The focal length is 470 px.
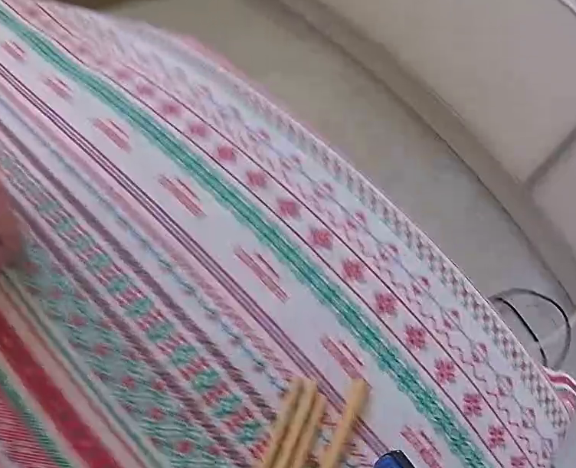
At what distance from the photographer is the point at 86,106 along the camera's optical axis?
31.9 centimetres

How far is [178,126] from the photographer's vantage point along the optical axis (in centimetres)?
32.6

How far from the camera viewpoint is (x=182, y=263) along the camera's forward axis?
26.7 centimetres

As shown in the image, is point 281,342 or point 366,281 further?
point 366,281

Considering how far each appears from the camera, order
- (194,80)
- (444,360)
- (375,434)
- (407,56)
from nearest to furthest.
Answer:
(375,434)
(444,360)
(194,80)
(407,56)

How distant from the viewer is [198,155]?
31.6cm

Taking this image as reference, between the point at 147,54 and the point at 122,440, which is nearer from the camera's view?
the point at 122,440

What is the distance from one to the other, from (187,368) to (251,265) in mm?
74

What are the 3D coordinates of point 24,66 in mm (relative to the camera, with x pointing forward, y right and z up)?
(331, -205, 150)

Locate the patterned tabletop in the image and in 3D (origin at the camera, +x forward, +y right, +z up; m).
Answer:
[183, 209], at (0.288, -0.064, 0.016)

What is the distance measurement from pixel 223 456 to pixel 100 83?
0.28 meters

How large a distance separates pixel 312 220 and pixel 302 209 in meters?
0.01

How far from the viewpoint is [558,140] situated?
24.29 inches

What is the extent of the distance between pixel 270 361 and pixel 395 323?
0.09 meters

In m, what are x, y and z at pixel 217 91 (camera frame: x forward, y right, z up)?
(0.358, -0.051, 0.113)

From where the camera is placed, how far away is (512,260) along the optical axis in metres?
0.74

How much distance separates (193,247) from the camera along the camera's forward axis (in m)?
0.28

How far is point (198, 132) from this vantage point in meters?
0.33
